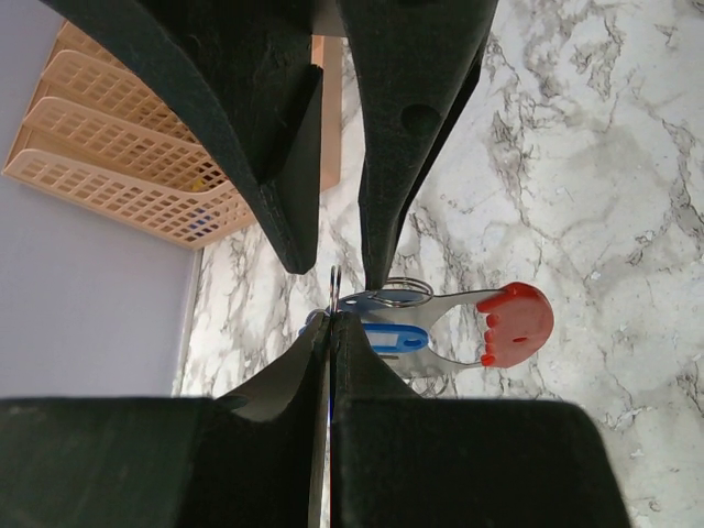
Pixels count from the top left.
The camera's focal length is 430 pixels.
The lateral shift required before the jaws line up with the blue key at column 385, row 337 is 0.02m to the right.
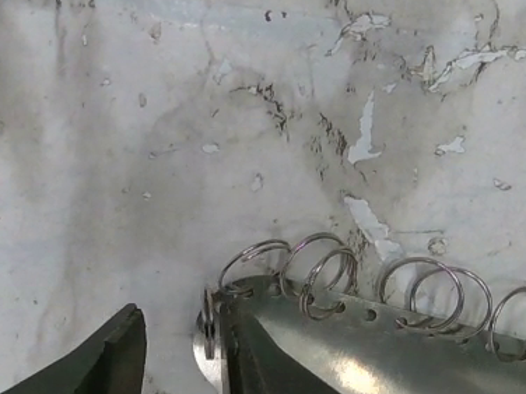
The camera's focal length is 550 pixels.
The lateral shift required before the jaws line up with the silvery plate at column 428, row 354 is 0.08m to the right.
